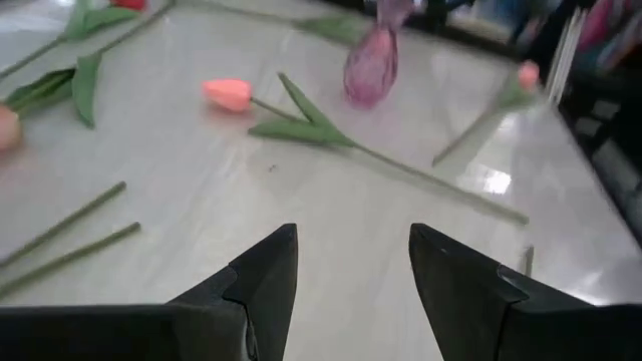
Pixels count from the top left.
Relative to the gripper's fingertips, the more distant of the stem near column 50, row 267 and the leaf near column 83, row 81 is the leaf.
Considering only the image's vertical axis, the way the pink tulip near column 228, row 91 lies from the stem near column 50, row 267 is up.
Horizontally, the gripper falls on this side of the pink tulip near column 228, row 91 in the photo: right
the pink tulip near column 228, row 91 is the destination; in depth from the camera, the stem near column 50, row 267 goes farther
